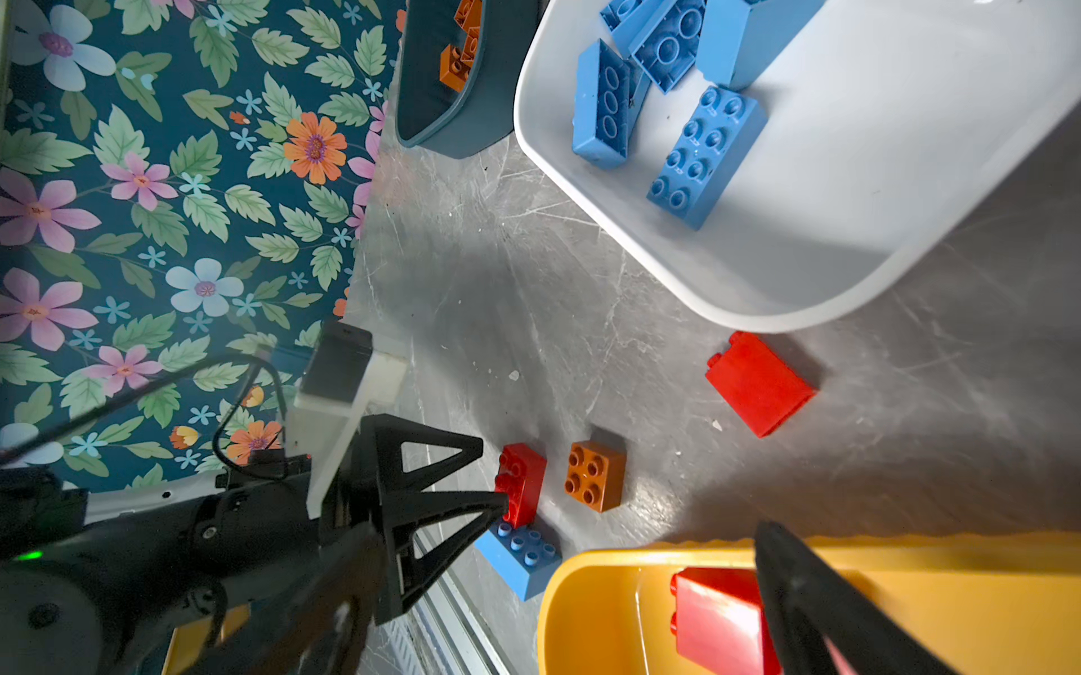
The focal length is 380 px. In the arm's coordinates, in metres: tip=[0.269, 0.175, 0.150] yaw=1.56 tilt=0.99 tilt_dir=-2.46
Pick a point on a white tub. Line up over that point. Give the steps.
White tub: at (914, 94)
Going straight down, the gripper lands at: (751, 479)
Gap right in the picture: about 0.087 m
Gap up in the picture: about 0.155 m
Picture right, in the arm's axes = (cos(yaw), sin(yaw)) = (cos(1.56), sin(1.56)) = (0.011, 1.000)
Picture up, in the arm's axes = (-sin(yaw), cos(yaw)) = (-1.000, 0.011)
Move = gap right * picture right + gap up * picture up = 0.087 * (0.011, 1.000) + 0.155 * (-1.000, 0.011) = (-0.154, 0.089) m
New position = tip + move = (0.269, 0.175) + (-0.154, 0.089) = (0.115, 0.264) m
Length of the move = sqrt((-0.154)^2 + 0.089^2) = 0.178 m
Lined up before moving (within 0.02 m)? 0.178 >= 0.02, so no
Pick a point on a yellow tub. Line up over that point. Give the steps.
Yellow tub: at (985, 596)
Going straight down, the gripper lands at: (751, 479)
Gap right in the picture: about 0.075 m
Gap up in the picture: about -0.031 m
Picture right, in the arm's axes = (cos(yaw), sin(yaw)) = (cos(1.56), sin(1.56)) = (0.011, 1.000)
Picture up, in the arm's axes = (-sin(yaw), cos(yaw)) = (-1.000, 0.011)
Move = gap right * picture right + gap up * picture up = 0.075 * (0.011, 1.000) + (-0.031) * (-1.000, 0.011) = (0.032, 0.075) m
New position = tip + move = (0.269, 0.175) + (0.032, 0.075) = (0.301, 0.250) m
Length of the move = sqrt(0.032^2 + 0.075^2) = 0.082 m
Lined up before moving (within 0.02 m)? 0.082 >= 0.02, so no
